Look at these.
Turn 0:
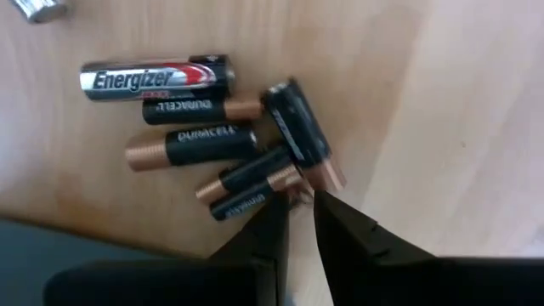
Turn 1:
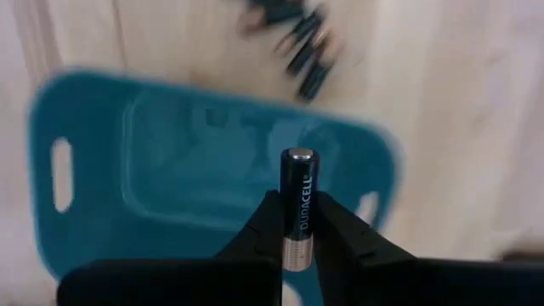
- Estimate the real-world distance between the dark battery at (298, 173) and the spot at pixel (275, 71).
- Looks like 5.5 inches.
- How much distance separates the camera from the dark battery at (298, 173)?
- Somewhere near 3.6 inches.
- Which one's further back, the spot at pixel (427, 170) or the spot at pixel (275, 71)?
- The spot at pixel (427, 170).
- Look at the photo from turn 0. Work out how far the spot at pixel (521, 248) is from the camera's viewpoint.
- It's about 5.4 inches away.
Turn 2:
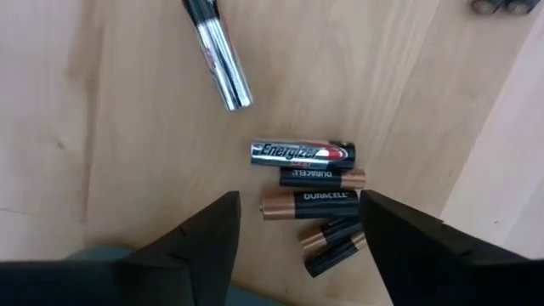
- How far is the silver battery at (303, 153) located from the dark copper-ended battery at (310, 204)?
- Roughly 1.0 inches.
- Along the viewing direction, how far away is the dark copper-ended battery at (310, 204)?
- Depth: 5.2 inches.
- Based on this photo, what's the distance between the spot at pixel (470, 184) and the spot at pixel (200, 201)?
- The distance is about 5.6 inches.
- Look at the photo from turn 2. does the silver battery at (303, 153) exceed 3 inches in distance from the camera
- yes
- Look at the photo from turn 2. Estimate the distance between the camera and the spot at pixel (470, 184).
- It's about 5.7 inches away.
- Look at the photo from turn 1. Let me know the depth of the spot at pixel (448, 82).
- I'd say 8.6 inches.
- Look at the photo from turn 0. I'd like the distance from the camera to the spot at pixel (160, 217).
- That's 5.0 inches.
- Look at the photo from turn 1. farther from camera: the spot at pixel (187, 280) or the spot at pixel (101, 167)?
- The spot at pixel (101, 167) is further.
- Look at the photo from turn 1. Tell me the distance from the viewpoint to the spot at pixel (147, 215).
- Estimated at 9.5 inches.
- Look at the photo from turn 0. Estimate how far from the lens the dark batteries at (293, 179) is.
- Approximately 4.3 inches.
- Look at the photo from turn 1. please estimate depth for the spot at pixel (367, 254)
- Approximately 2.4 inches.
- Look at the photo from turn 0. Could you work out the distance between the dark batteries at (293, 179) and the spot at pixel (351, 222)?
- About 1.4 inches apart.
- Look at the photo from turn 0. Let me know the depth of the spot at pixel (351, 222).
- The spot at pixel (351, 222) sits about 3.1 inches away.
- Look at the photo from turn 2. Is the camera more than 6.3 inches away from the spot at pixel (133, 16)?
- no
